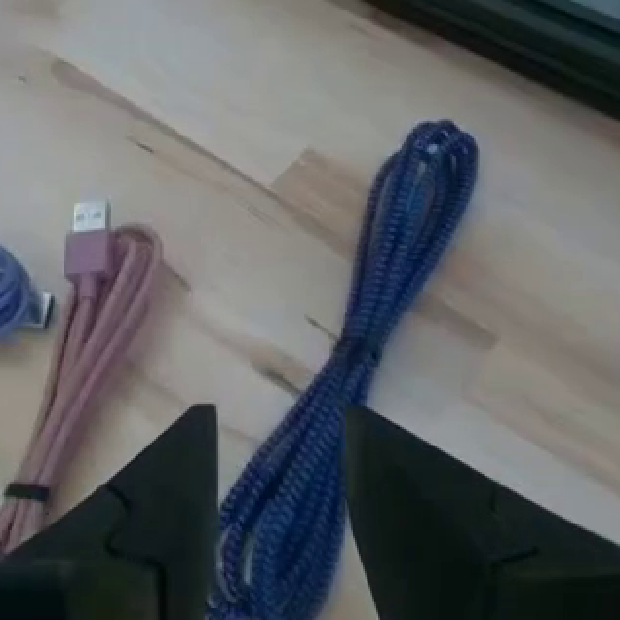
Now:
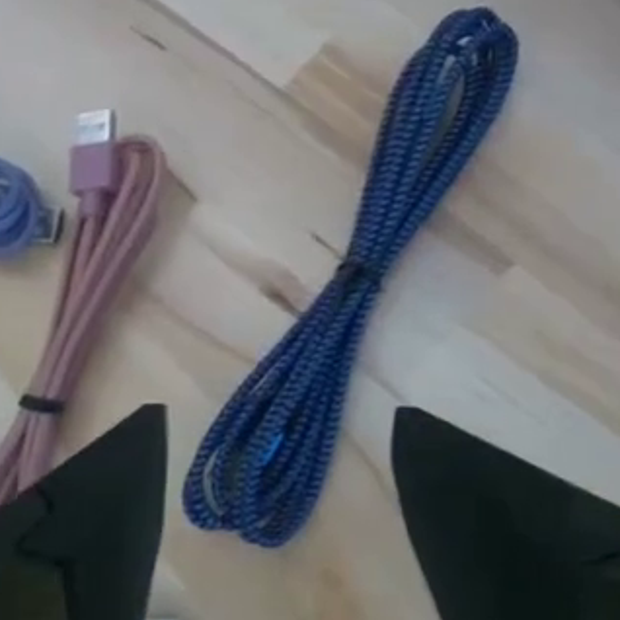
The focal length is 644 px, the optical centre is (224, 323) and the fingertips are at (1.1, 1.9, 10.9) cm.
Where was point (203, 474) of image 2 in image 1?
[217, 555]
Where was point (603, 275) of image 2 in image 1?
[582, 350]
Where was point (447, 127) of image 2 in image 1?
[425, 220]
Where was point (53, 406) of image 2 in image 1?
[43, 493]
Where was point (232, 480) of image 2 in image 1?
[247, 563]
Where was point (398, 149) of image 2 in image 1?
[387, 236]
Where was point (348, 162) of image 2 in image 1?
[335, 252]
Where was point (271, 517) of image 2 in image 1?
[288, 603]
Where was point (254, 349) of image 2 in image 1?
[257, 429]
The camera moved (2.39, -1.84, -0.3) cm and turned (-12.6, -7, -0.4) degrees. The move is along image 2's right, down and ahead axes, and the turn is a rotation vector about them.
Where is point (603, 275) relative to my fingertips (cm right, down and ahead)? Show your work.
In image 1: (582, 350)
Lens distortion: small
With the camera's turn undone = (582, 350) rotated by (12.6, 7, 0.4) degrees = (700, 206)
Disparity in x = 700 - 603 = 97 px
Pixels from centre = 700 - 224 = 476 px
Depth = (focal length * move right - pixels from centre * move ahead) / disparity = (644 * 2.39 - 476 * (-0.3)) / 97 = (1539.16 - (-142.8)) / 97 = 1681.96 / 97 = 17.3 cm
Right of the camera = (x - centre x) * depth / focal length = (603 - 224) * 17.3 / 644 = 10.2 cm
Down from the camera = (y - centre y) * depth / focal length = (275 - 323) * 17.3 / 644 = -1.3 cm
From the fingertips = (right, down, depth) - fingertips = (10.2, -1.3, 17.3) - (1.1, 1.9, 10.9) = (9.1, -3.2, 6.4) cm
Would the fingertips close on that exact spot? no
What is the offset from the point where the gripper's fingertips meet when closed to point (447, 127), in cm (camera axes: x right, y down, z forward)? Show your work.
In image 1: (425, 220)
Lens distortion: small
With the camera's turn undone = (425, 220) rotated by (12.6, 7, 0.4) degrees = (533, 59)
Disparity in x = 533 - 447 = 86 px
Pixels from centre = 533 - 224 = 309 px
Depth = (focal length * move right - pixels from centre * move ahead) / disparity = (644 * 2.39 - 309 * (-0.3)) / 86 = (1539.16 - (-92.7)) / 86 = 1631.86 / 86 = 19.0 cm
Right of the camera = (x - centre x) * depth / focal length = (447 - 224) * 19.0 / 644 = 6.6 cm
Down from the camera = (y - centre y) * depth / focal length = (127 - 323) * 19.0 / 644 = -5.8 cm
From the fingertips = (right, down, depth) - fingertips = (6.6, -5.8, 19.0) - (1.1, 1.9, 10.9) = (5.5, -7.7, 8.1) cm
Would the fingertips close on that exact spot? no
